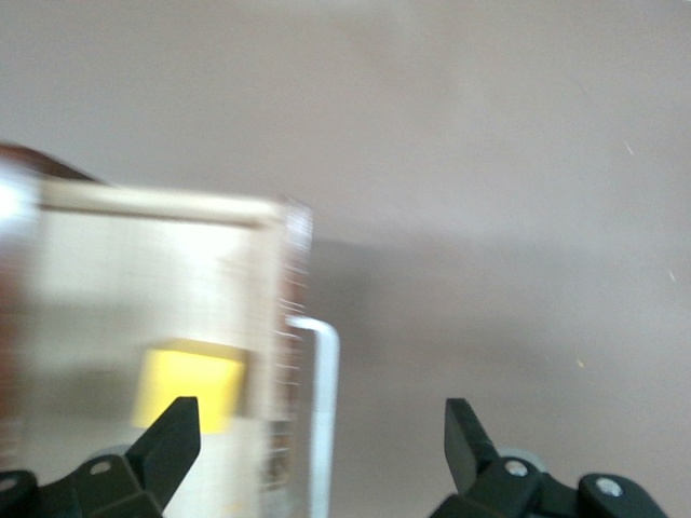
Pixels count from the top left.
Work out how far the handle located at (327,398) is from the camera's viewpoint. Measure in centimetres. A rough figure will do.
46 centimetres.
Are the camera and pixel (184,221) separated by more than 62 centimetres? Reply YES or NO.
NO.
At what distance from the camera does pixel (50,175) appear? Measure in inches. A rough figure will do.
10 inches.
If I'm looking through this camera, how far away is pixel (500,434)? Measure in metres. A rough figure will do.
0.49 metres.
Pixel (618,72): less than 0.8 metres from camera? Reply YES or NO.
YES.
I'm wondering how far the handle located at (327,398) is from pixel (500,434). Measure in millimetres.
211 millimetres.
